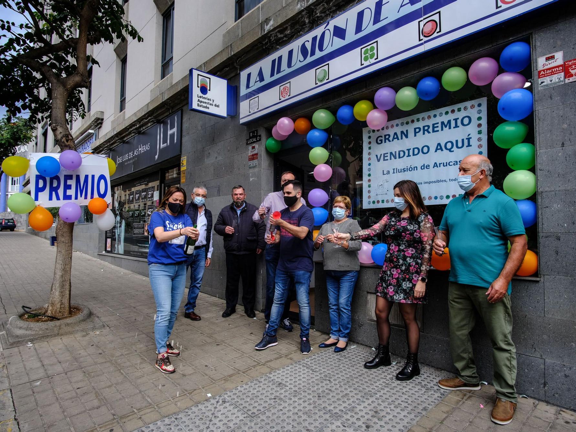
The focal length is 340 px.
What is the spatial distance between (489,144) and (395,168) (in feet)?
3.47

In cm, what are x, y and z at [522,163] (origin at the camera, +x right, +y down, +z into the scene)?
(212, -47, 314)

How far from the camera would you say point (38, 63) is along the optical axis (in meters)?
5.21

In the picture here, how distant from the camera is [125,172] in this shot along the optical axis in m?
10.9

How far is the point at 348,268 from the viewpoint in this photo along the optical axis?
4041 millimetres

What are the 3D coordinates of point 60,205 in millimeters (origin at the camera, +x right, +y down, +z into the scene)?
(-3019, -139, 4485)

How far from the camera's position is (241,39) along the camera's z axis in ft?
20.0

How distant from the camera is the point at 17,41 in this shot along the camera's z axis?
532cm

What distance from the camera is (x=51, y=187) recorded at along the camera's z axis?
14.6 ft

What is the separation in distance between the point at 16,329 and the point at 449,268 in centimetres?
517

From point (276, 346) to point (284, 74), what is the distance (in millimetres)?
3946

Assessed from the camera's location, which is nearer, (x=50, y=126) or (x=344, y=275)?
(x=344, y=275)

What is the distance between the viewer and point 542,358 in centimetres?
292

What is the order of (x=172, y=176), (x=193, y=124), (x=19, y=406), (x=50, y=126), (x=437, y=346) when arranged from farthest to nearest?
(x=172, y=176), (x=193, y=124), (x=50, y=126), (x=437, y=346), (x=19, y=406)

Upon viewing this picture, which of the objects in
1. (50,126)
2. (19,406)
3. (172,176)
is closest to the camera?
(19,406)

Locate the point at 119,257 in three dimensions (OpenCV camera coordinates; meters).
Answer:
(-5.39, 1.33, 10.87)

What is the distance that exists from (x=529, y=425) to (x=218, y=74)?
6.96 m

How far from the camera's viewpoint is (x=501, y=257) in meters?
2.82

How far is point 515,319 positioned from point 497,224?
0.94 meters

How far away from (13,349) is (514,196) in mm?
5635

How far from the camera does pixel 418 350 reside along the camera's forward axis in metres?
3.56

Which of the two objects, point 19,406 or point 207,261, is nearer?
point 19,406

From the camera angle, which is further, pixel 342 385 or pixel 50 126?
pixel 50 126
